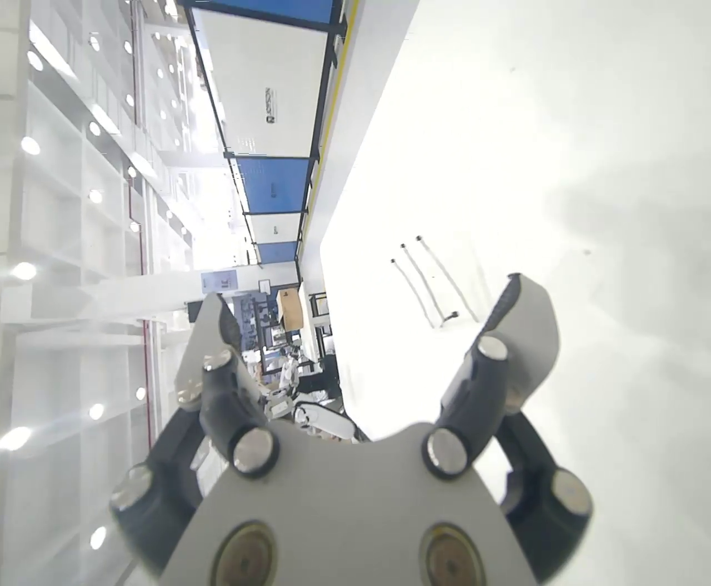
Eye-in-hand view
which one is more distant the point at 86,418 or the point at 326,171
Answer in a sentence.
The point at 86,418 is the more distant one.
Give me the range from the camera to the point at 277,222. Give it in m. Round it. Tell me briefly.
Depth: 4.4 m.
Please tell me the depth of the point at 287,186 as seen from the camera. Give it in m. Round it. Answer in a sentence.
That's 3.6 m.
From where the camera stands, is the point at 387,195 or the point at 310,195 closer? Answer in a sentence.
The point at 387,195 is closer.
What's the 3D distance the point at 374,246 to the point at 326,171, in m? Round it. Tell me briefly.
approx 2.8 m
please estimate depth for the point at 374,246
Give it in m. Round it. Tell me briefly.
0.4 m or so.
